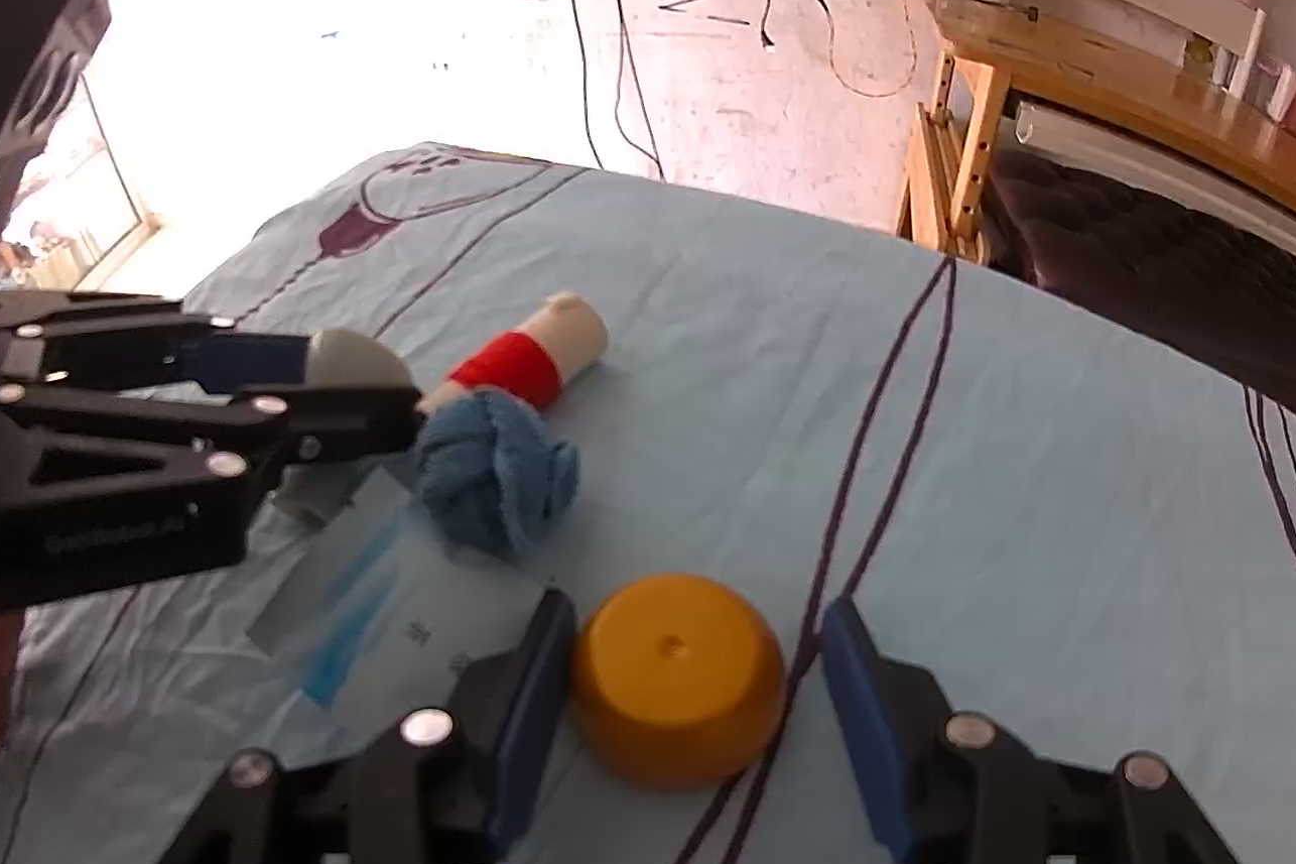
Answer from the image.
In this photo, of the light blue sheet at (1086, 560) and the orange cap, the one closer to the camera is the orange cap.
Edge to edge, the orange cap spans 3.6 cm.
